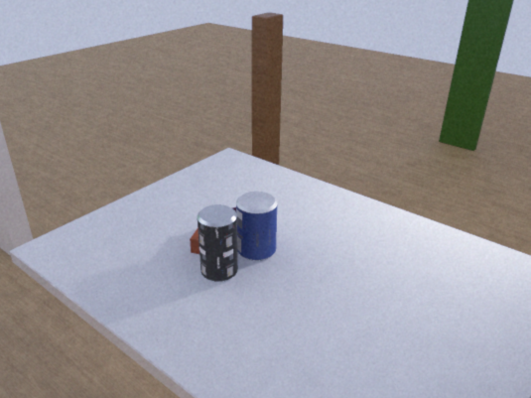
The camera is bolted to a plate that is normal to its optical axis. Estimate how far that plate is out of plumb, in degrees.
approx. 30°
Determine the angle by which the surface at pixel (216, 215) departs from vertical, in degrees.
approx. 90°
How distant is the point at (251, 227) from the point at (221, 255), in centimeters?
approx. 7.9 cm
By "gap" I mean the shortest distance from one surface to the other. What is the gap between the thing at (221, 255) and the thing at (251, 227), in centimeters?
approx. 2.2 cm
